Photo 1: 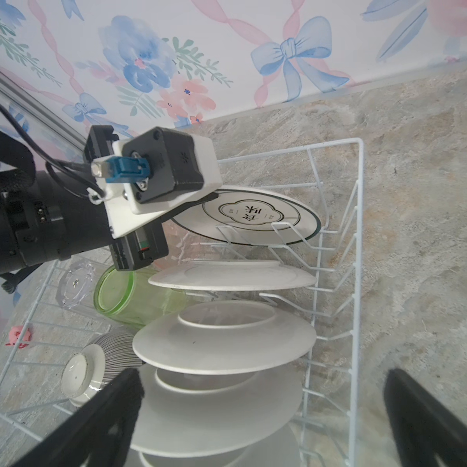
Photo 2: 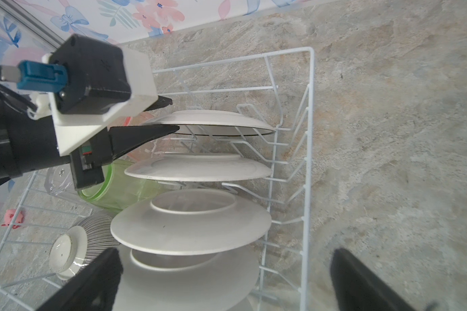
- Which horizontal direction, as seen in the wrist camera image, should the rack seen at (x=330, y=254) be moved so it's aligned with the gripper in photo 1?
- Left.
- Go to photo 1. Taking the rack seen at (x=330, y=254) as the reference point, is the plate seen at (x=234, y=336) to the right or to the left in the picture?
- Left.
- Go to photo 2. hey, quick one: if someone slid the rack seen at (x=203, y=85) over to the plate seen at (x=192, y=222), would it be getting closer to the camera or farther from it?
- Closer.
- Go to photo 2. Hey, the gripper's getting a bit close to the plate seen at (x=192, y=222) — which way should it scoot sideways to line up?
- Left.
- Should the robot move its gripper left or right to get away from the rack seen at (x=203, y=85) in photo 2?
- Right.
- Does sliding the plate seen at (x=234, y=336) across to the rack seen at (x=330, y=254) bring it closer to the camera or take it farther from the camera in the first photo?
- Farther.
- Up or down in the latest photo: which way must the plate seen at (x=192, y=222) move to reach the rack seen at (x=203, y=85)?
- Up.
